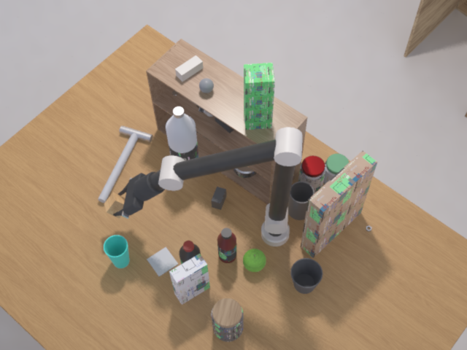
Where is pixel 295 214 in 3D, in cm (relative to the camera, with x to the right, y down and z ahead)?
(19.1, 12.2, 210.5)

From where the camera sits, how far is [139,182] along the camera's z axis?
75.05 inches

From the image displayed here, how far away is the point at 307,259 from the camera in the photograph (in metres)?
1.979

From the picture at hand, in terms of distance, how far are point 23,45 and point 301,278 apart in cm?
211.9

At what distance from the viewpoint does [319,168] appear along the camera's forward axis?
208.5 centimetres

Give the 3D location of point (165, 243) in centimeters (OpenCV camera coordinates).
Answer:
(-20.8, 20.8, 209.8)

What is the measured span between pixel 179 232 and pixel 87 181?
1.161 feet

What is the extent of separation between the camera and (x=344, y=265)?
2.055 meters

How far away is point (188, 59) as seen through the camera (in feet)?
6.762

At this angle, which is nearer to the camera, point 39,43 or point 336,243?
point 336,243

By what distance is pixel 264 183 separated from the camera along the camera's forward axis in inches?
86.33

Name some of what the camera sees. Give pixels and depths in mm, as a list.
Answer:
- bottle [227,246]: 1963 mm
- cup [117,249]: 2053 mm

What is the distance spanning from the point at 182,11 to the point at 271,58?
55.2 cm

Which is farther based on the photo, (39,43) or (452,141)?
(39,43)

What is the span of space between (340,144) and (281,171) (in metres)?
1.447

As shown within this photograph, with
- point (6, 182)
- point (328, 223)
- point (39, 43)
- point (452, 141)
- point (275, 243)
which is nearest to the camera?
point (328, 223)

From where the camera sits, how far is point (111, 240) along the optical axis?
2.003m

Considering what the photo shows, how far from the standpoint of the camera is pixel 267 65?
1.773 meters
